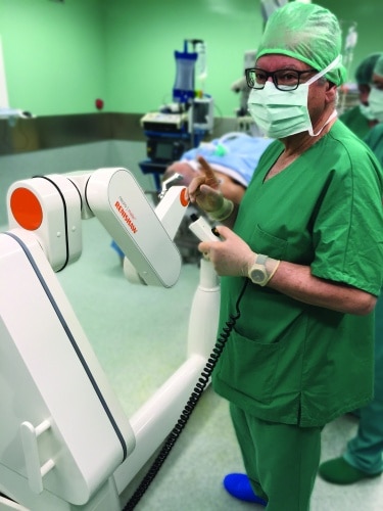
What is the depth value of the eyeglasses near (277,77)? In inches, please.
Its depth is about 45.7 in.

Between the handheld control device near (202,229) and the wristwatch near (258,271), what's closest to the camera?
Closer: the wristwatch

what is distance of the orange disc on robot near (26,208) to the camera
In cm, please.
Roughly 106.6 cm from the viewpoint.

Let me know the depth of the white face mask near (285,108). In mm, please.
The camera is 1164 mm from the white face mask near (285,108).

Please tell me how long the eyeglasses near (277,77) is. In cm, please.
Estimated 13.4 cm.

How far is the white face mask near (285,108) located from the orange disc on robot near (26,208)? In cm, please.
Around 51.4 cm.

